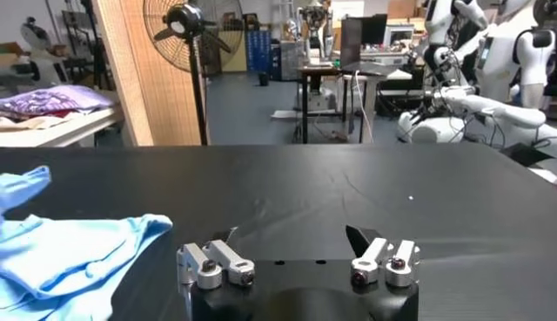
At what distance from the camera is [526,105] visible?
133.9 centimetres

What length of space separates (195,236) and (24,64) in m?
2.830

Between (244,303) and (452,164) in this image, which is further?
(452,164)

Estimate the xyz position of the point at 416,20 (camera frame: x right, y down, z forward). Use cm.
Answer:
(277.7, -293.8, 578.1)

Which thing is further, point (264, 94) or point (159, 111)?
point (264, 94)

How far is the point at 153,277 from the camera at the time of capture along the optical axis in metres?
0.321

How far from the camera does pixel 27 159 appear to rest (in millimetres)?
644

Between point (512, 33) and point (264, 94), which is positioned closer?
point (512, 33)

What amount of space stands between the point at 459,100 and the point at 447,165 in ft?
3.355

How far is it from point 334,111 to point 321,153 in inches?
124.58

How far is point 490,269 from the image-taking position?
315mm

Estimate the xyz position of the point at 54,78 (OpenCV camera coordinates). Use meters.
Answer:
(-1.920, -0.740, 2.412)

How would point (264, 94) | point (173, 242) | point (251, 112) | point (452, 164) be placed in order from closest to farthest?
point (173, 242) → point (452, 164) → point (251, 112) → point (264, 94)

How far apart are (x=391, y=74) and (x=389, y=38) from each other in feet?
11.499

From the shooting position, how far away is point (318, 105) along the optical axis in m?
3.833

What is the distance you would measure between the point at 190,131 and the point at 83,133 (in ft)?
3.598

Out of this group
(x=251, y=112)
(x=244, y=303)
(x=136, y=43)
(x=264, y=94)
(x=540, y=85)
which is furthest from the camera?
(x=264, y=94)

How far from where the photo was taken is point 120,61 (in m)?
1.103

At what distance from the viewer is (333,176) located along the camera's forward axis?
0.520m

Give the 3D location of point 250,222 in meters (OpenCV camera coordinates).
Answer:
(-0.042, 0.081, 0.407)

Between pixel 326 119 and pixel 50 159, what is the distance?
3177 millimetres

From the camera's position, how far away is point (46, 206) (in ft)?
1.520

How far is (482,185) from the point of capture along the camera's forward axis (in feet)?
1.569
